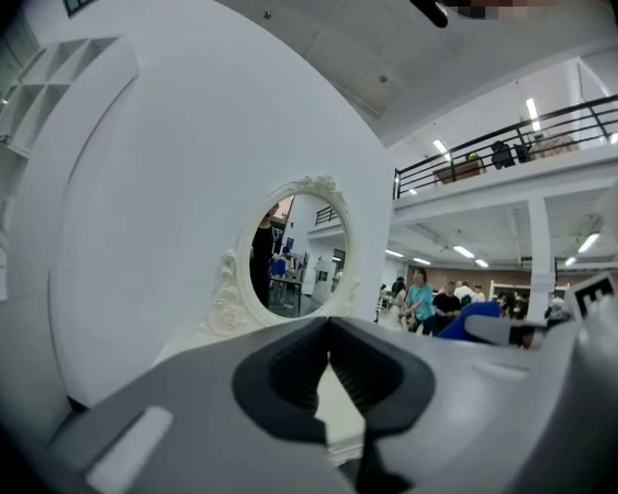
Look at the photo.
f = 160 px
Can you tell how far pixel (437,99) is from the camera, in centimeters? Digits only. 212.4
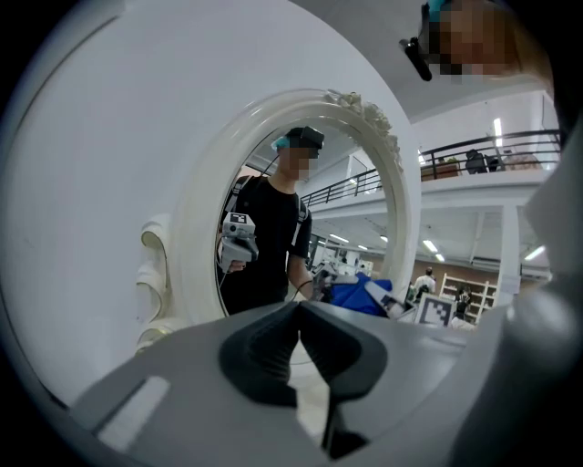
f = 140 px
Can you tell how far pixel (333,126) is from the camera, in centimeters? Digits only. 27.3
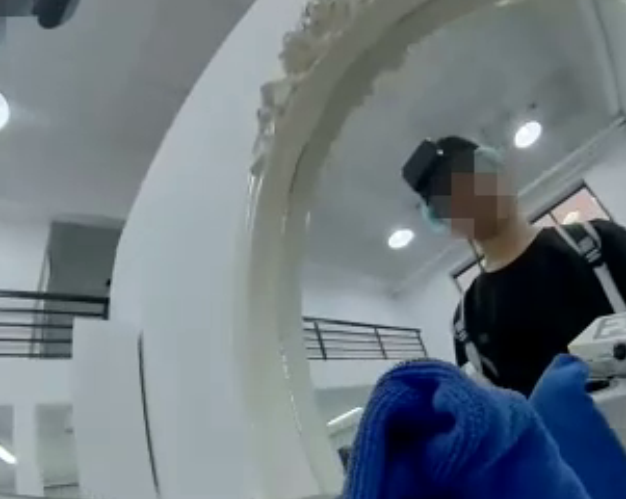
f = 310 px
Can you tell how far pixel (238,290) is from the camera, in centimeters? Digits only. 35.2
